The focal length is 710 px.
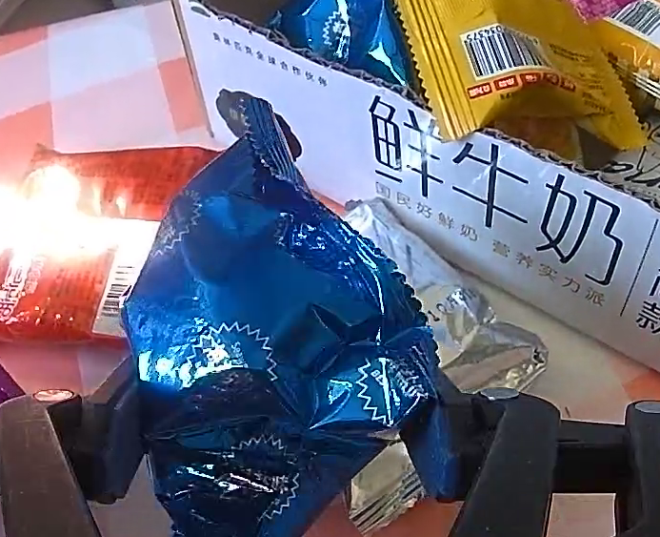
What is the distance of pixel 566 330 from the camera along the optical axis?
0.737 ft

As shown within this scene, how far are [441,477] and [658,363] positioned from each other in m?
0.134

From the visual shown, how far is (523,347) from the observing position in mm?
198

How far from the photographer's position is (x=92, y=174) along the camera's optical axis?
0.245 metres

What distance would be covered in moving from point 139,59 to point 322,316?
0.259 meters

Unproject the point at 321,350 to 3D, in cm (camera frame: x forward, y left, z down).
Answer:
(11.4, 0.1, 1.3)

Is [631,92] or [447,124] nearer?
[447,124]

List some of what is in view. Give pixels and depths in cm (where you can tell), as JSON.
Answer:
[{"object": "red pack", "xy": [61, 285], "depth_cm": 22.4}, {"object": "silver pack", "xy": [456, 336]}]

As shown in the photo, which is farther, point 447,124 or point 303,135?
point 303,135

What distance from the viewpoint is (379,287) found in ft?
0.396

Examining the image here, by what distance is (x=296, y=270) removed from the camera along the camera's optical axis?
121 mm

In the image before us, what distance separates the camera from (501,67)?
0.185 m

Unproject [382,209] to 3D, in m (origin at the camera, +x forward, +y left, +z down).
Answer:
(0.235, -0.017, -0.019)

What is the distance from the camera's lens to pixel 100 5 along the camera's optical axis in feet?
2.558

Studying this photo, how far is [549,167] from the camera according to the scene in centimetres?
17.5

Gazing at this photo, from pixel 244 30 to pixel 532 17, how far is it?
0.092 m

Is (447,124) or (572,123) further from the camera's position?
(572,123)

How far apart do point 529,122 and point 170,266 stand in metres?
0.120
